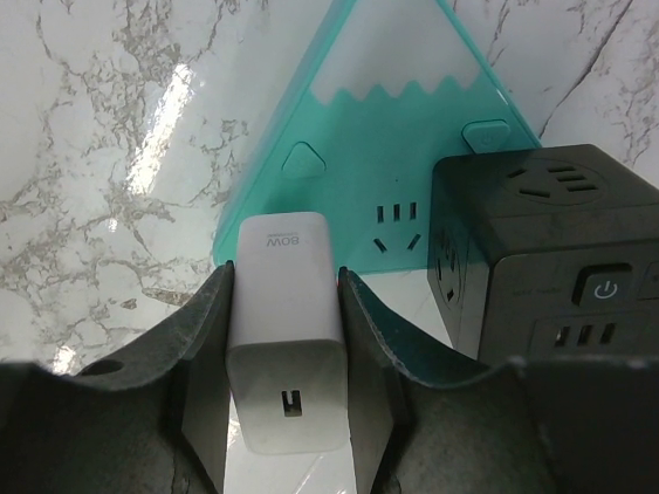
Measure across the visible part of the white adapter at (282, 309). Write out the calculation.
Physical size: about 7.3 cm
Endpoints: (277, 215), (291, 452)
Size in the image = sqrt((291 - 277)^2 + (452 - 215)^2) = 237 px
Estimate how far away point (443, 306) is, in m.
0.166
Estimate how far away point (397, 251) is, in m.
0.184
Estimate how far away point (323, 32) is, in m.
0.159
